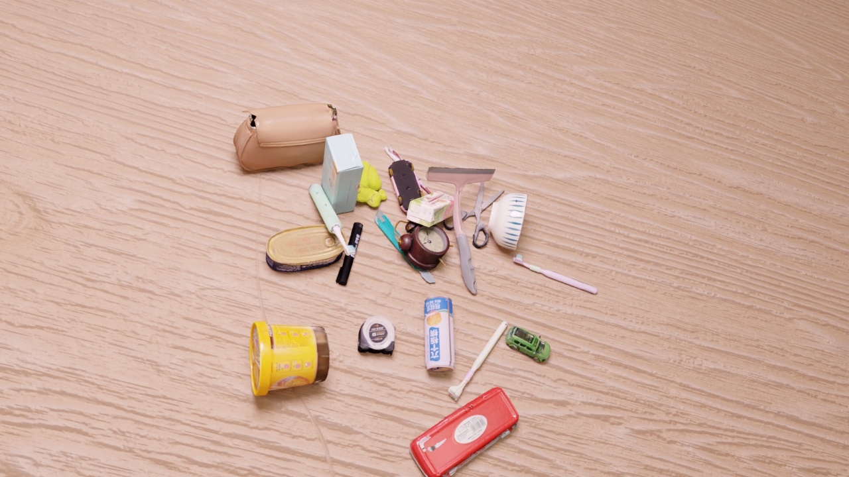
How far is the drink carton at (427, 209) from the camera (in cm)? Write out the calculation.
Opposite edges: (406, 218), (453, 200)
Actual size across the line of sight ≈ 9.9 cm
Size in pixels = √((453 − 406)² + (218 − 200)²) = 50 px
Focal length ≈ 610 px
Distance from the camera = focal length × actual size ÷ size in pixels = 610 × 9.9 ÷ 50 = 120.8 cm
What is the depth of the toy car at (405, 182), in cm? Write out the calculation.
Opposite edges: (392, 161), (408, 208)
Actual size across the line of sight ≈ 10.2 cm
Size in pixels = √((408 − 392)² + (208 − 161)²) = 50 px
Distance from the camera = focal length × actual size ÷ size in pixels = 610 × 10.2 ÷ 50 = 124.4 cm
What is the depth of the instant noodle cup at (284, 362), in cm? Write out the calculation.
Opposite edges: (249, 358), (329, 358)
Actual size across the line of sight ≈ 13.2 cm
Size in pixels = 329 − 249 = 80 px
Distance from the camera = focal length × actual size ÷ size in pixels = 610 × 13.2 ÷ 80 = 100.7 cm
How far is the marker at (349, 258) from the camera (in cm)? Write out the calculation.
Opposite edges: (359, 222), (340, 285)
Actual size across the line of sight ≈ 12.5 cm
Size in pixels = √((359 − 340)² + (285 − 222)²) = 66 px
Distance from the camera = focal length × actual size ÷ size in pixels = 610 × 12.5 ÷ 66 = 115.5 cm
